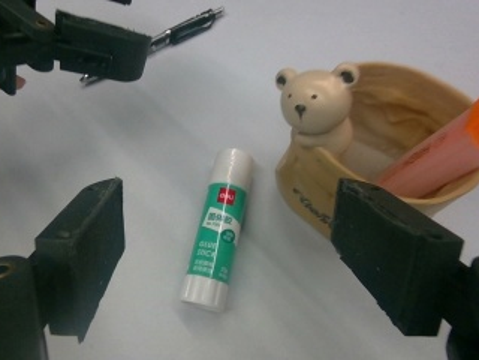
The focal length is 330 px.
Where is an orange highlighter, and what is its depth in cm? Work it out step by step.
Pixel: (475, 138)
Edge pixels: (446, 126), (478, 166)
Size in pixels = √((478 − 446)² + (166 − 126)²) = 51 px
Physical size ≈ 1.8 cm
Depth = focal length × physical size / size in pixels = 330 × 1.8 / 51 = 11.6 cm
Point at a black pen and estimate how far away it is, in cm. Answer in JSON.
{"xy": [198, 24], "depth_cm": 29.9}
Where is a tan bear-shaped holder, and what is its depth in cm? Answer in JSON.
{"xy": [407, 104], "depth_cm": 15.8}
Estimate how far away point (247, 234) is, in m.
0.20
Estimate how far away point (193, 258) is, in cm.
18.3
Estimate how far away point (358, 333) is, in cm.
16.9
